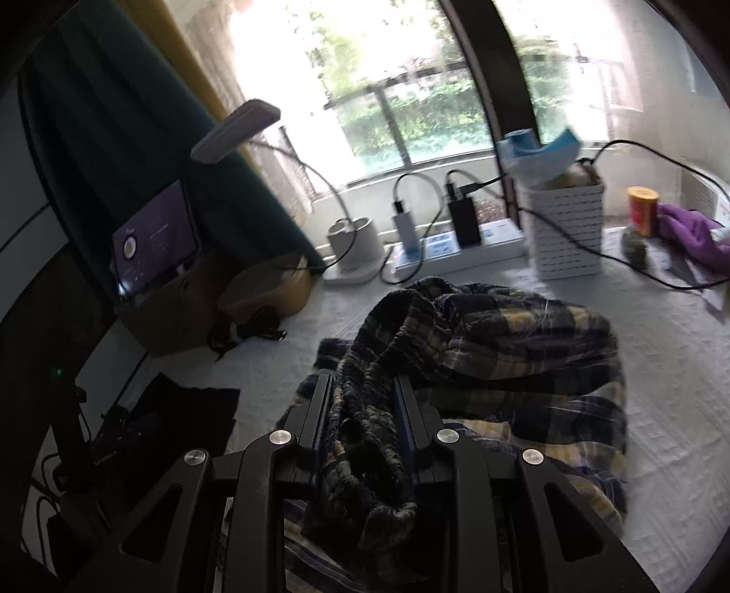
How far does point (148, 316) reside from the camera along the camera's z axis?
43.1 cm

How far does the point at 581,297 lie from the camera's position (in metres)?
0.240

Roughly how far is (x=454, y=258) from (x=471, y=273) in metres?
0.030

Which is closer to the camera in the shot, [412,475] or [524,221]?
[412,475]

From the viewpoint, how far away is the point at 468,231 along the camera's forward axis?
332 mm

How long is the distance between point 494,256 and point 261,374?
1.138 feet

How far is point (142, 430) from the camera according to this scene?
0.226 meters

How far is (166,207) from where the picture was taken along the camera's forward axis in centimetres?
40.0

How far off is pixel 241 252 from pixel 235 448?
341 millimetres

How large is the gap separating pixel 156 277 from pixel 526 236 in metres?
0.597

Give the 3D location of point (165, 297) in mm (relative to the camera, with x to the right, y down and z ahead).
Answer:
(-330, -27, 393)

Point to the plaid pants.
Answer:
(502, 347)

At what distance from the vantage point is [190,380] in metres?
0.408

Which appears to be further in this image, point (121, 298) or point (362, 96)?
point (362, 96)

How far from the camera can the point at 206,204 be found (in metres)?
0.418

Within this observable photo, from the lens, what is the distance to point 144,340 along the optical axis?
0.486 meters

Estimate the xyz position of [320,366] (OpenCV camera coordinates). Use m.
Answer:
(-0.047, 0.061, 0.315)

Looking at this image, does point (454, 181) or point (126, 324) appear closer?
point (454, 181)
